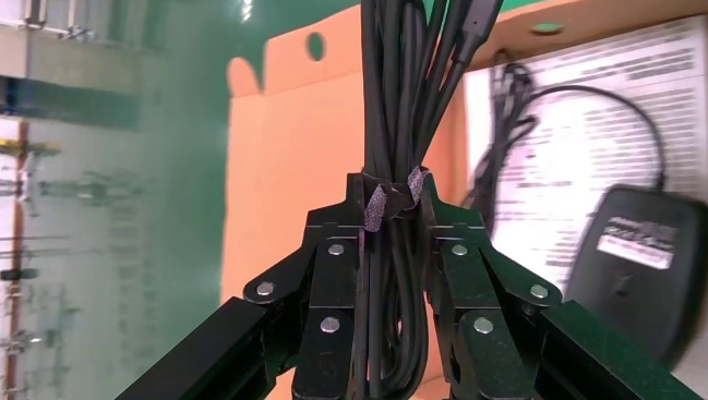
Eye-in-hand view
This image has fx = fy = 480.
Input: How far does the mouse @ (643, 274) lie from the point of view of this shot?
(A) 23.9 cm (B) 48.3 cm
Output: A
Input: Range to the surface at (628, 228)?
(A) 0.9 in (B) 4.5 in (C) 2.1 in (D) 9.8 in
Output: D
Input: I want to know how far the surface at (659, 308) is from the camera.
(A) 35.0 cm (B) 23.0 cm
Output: B
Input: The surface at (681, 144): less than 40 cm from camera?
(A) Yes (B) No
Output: A
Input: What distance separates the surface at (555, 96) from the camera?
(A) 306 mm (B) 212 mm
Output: A
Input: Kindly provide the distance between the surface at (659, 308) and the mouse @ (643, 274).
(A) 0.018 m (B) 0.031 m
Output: A
